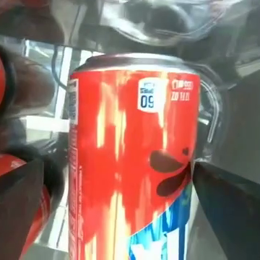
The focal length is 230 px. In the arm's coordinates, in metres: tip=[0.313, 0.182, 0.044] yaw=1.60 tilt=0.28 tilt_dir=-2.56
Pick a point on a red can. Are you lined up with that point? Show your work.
Red can: at (132, 145)
Where the gripper would land: (119, 173)
Gap right in the picture ≈ 0.006 m
Gap up in the picture ≈ 0.017 m
Picture right, in the arm's axes = (cos(yaw), sin(yaw)) = (cos(1.60), sin(1.60)) = (-0.029, 1.000)
Picture up, in the arm's axes = (-sin(yaw), cos(yaw)) = (-1.000, -0.029)
Move = gap right × picture right + gap up × picture up = 0.006 × (-0.029, 1.000) + 0.017 × (-1.000, -0.029) = (-0.017, 0.006) m
New position = tip + move = (0.313, 0.182) + (-0.017, 0.006) = (0.296, 0.188) m
Distance to move = √((-0.017)² + 0.006²) = 0.018 m
Lined up (within 0.02 m)? 0.018 < 0.02, so yes
